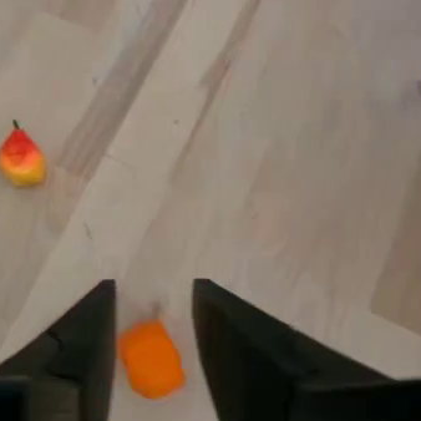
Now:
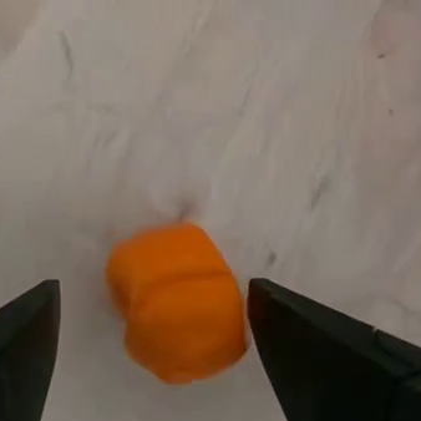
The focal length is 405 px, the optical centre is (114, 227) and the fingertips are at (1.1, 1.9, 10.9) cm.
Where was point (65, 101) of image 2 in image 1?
[90, 257]
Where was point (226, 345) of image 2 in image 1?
[174, 380]
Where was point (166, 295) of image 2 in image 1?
[145, 358]
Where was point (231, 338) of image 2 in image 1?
[176, 377]
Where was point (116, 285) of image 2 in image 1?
[122, 354]
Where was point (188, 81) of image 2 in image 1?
[152, 241]
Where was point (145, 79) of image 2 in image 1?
[130, 242]
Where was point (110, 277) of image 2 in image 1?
[120, 348]
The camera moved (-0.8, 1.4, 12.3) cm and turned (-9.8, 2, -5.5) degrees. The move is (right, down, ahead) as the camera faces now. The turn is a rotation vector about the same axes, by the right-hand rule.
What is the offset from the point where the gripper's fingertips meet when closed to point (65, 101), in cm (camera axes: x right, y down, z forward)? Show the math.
Same point in image 1: (90, 257)
Lens distortion: small
Corrected for the turn = (90, 257) rotated by (9.8, -2, 5.5) degrees = (76, 184)
Shift in y = 184 − 101 = 83 px
Pixels from centre = 184 − 227 = -43 px
Depth = (focal length × move down − pixels from centre × move ahead) ÷ shift = (405 × 1.4 − (-43) × 12.3) ÷ 83 = (567 − (-528.9)) ÷ 83 = 1095.9 ÷ 83 = 13.2 cm
Right of the camera = (x − centre x) × depth ÷ focal length = (65 − 114) × 13.2 ÷ 405 = -1.6 cm
Down from the camera = (y − centre y) × depth ÷ focal length = (101 − 227) × 13.2 ÷ 405 = -4.1 cm
From the fingertips = (right, down, depth) − fingertips = (-1.6, -4.1, 13.2) − (1.1, 1.9, 10.9) = (-2.7, -6.0, 2.3) cm
Is that point where the fingertips would close? no
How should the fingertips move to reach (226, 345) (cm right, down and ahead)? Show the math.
Same point in image 1: (174, 380)
Lens distortion: small
Corrected for the turn = (174, 380) rotated by (9.8, -2, 5.5) degrees = (146, 309)
Shift in x = 146 − 226 = -80 px
Pixels from centre = 146 − 114 = 32 px
Depth = (focal length × move right − pixels from centre × move ahead) ÷ shift = (405 × (-0.8) − 32 × 12.3) ÷ (-80) = (-324 − 393.6) ÷ (-80) = -717.6 ÷ (-80) = 9.0 cm
Right of the camera = (x − centre x) × depth ÷ focal length = (226 − 114) × 9.0 ÷ 405 = 2.5 cm
Down from the camera = (y − centre y) × depth ÷ focal length = (345 − 227) × 9.0 ÷ 405 = 2.6 cm
From the fingertips = (right, down, depth) − fingertips = (2.5, 2.6, 9.0) − (1.1, 1.9, 10.9) = (1.4, 0.7, -1.9) cm
Is that point where the fingertips would close? yes
